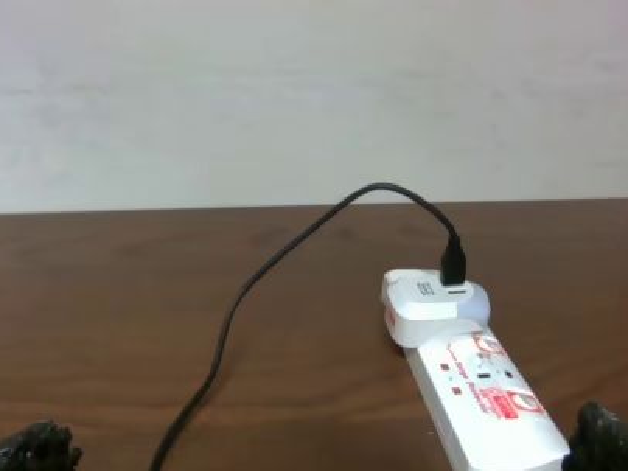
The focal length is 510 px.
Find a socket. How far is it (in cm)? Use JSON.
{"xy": [481, 395], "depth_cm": 30.9}
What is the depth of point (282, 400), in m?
0.341
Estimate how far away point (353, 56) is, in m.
0.550
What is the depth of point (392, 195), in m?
0.638
